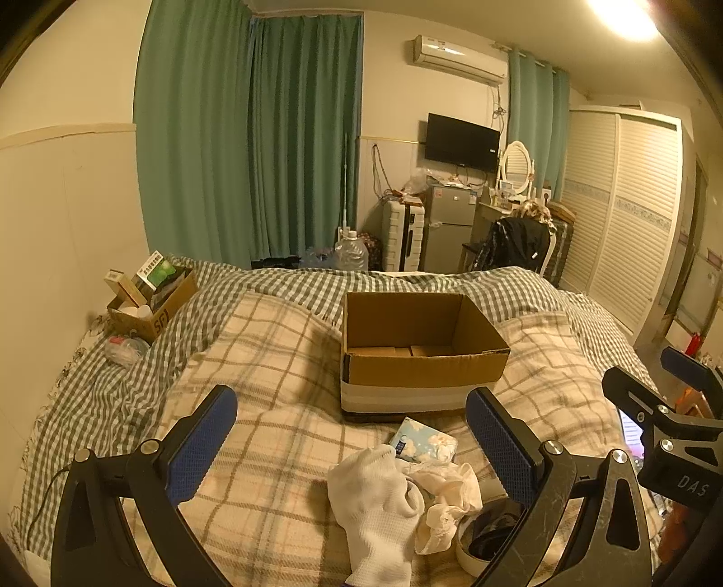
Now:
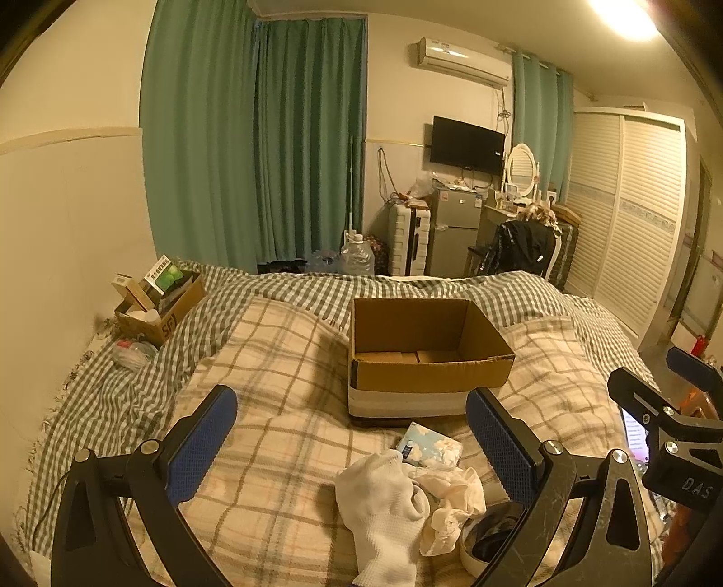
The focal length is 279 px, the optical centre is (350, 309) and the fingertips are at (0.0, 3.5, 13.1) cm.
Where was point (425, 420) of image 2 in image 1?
[419, 415]
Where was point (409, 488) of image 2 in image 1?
[402, 484]
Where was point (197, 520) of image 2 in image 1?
[187, 517]
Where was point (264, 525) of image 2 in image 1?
[254, 522]
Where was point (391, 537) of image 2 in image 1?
[385, 534]
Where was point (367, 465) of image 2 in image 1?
[359, 461]
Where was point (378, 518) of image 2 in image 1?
[371, 515]
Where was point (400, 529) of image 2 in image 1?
[394, 527]
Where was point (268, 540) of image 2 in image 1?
[258, 538]
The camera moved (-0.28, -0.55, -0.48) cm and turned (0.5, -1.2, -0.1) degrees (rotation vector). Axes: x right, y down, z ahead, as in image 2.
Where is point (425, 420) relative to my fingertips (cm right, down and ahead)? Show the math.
Match in image 1: (419, 415)
Lens distortion: small
Without the rotation = (419, 415) rotated by (-0.5, 1.2, 0.1) degrees = (425, 419)
Disparity in y = 419 − 420 = -1 px, too small to triangulate
Depth by eye ≈ 34.2 cm
Right of the camera ≈ 10.0 cm
Down from the camera ≈ 14.8 cm
Offset = (right, down, depth) − fingertips = (10.0, 14.8, 34.2) − (0.0, 3.5, 13.1) = (10.0, 11.3, 21.1) cm
Between the fingers? no
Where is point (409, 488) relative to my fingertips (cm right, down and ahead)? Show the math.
Match in image 1: (402, 484)
Lens distortion: too large to triangulate
Depth by eye ≈ 18.1 cm
Right of the camera ≈ 4.6 cm
Down from the camera ≈ 14.0 cm
Offset = (right, down, depth) − fingertips = (4.6, 14.0, 18.1) − (0.0, 3.5, 13.1) = (4.6, 10.5, 5.0) cm
Between the fingers? no
